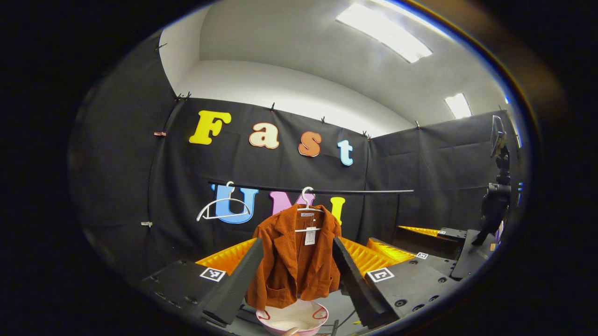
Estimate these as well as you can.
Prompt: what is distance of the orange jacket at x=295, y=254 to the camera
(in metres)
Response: 0.444 metres

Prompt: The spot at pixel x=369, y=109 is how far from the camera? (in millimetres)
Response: 2017 millimetres

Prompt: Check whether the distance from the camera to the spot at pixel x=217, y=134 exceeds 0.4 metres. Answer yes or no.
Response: yes

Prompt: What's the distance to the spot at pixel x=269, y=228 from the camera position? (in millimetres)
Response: 464 millimetres

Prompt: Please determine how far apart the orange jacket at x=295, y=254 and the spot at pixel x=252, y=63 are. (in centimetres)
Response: 250.5 centimetres

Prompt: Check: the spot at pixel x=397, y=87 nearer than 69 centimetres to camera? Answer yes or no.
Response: no

